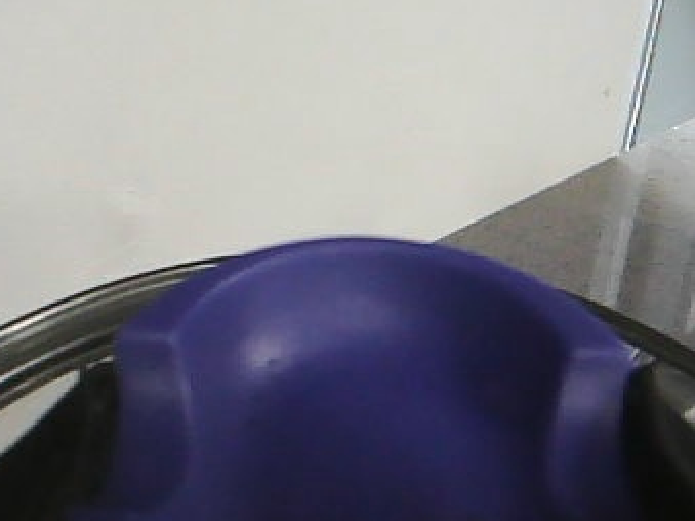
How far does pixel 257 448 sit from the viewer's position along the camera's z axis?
0.116 meters

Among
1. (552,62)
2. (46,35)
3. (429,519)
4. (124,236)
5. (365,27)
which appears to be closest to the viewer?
(429,519)

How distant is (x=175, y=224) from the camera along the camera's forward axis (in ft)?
1.647

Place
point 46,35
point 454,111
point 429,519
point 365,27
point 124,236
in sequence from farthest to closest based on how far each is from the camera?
1. point 454,111
2. point 365,27
3. point 124,236
4. point 46,35
5. point 429,519

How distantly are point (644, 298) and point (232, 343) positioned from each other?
0.561 metres

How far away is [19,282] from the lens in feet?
1.485

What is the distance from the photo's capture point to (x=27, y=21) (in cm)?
39.6

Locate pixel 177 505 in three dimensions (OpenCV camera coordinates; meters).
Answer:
(-0.018, 0.025, 0.109)

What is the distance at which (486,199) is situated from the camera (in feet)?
2.346

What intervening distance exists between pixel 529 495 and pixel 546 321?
0.021 meters

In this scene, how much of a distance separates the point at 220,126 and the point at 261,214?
0.067 m

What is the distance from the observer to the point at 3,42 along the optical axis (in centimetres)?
39.3

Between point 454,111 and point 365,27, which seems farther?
point 454,111

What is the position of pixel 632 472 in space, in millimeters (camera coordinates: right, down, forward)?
(29, 22, 106)

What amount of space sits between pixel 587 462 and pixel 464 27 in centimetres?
51.8

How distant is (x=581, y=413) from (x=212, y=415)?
42 millimetres

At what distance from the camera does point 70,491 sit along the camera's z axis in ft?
0.309

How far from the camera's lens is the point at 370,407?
0.121 m

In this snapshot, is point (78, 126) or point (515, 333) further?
point (78, 126)

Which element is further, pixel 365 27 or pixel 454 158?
pixel 454 158

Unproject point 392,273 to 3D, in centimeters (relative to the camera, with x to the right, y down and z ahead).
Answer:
(0.6, 0.2, 13.2)

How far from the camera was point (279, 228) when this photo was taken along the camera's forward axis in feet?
1.836

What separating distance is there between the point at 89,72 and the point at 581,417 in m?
0.353
